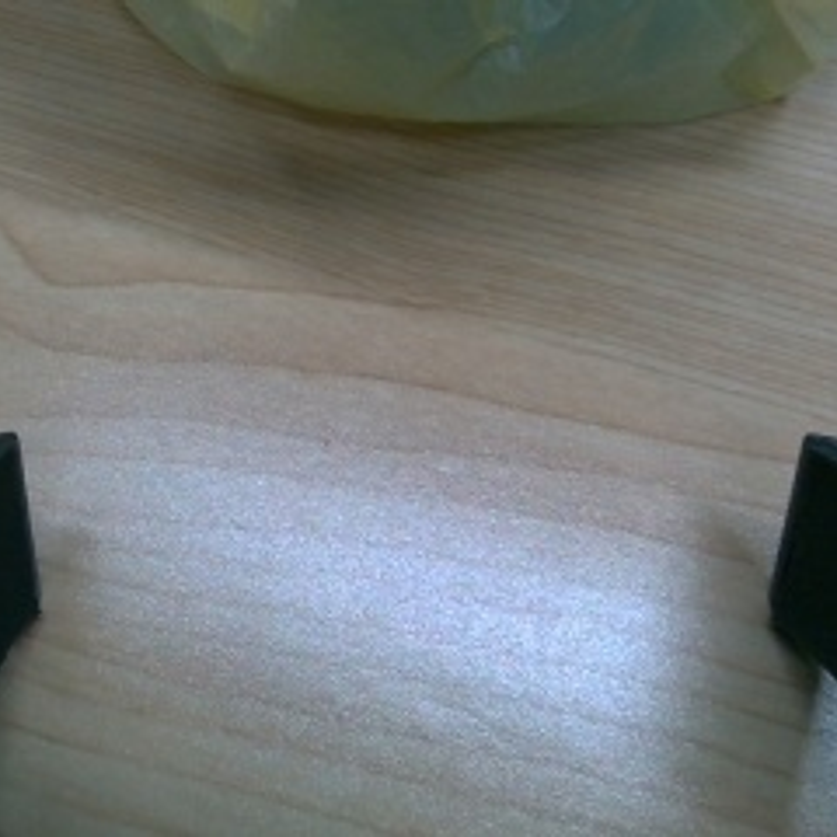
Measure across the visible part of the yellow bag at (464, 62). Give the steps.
Actual size ≈ 10.4 cm
Opposite edges: (190, 62), (814, 62)
Apparent size = 814 - 190 = 624 px
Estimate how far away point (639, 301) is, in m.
0.118
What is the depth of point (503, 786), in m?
0.088
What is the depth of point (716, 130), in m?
0.134
